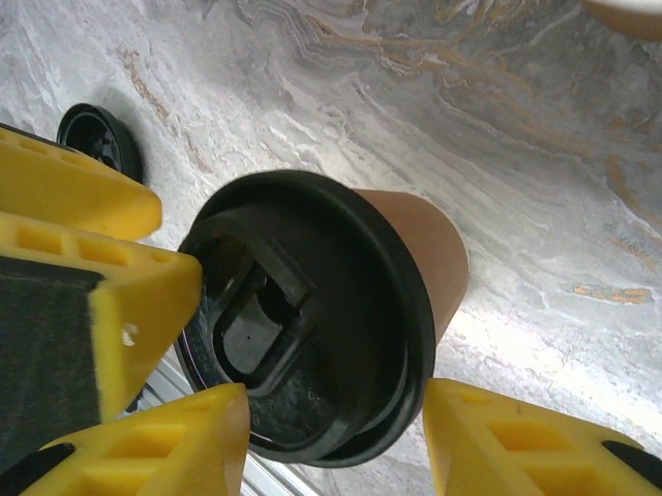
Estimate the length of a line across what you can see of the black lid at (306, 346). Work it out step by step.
Physical size ≈ 7.4 cm
Edges: (304, 463), (310, 172)
Apparent size = √((310 - 304)² + (463 - 172)²) = 291 px
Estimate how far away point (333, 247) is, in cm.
9.3
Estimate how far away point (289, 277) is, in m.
0.09
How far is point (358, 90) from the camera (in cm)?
19.0
